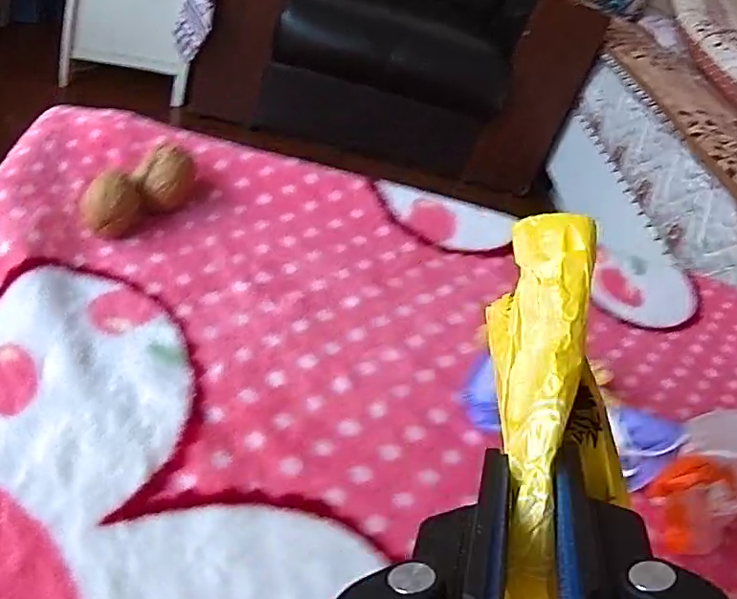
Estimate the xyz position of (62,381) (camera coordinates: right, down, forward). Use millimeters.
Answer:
(-128, 31, 217)

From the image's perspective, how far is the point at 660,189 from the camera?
0.930m

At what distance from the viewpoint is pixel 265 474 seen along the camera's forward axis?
21.5 cm

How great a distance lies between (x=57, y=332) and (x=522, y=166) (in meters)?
1.355

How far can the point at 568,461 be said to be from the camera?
10.4 centimetres

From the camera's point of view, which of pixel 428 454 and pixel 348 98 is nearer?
pixel 428 454

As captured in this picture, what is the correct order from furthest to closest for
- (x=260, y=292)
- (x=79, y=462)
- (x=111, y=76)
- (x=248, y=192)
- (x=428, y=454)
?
(x=111, y=76) → (x=248, y=192) → (x=260, y=292) → (x=428, y=454) → (x=79, y=462)

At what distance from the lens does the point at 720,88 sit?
1.132 meters

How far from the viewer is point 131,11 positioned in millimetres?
1263

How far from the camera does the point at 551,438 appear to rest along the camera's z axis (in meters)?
0.106

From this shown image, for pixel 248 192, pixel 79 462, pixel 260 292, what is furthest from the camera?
pixel 248 192

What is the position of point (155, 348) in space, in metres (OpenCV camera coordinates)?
(-0.094, 0.020, 0.244)

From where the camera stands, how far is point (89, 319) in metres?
0.244

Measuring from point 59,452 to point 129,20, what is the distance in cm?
140.4

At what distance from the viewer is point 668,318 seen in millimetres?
356

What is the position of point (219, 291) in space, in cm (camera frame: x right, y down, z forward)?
(-7.3, -0.4, 28.0)

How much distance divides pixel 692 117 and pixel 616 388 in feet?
2.676

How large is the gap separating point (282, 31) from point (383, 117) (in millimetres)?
320

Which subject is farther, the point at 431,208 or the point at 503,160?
the point at 503,160

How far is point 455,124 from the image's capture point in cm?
136.2

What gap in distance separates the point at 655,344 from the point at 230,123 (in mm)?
1281

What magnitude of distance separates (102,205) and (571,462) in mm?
252

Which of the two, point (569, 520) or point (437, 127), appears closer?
point (569, 520)
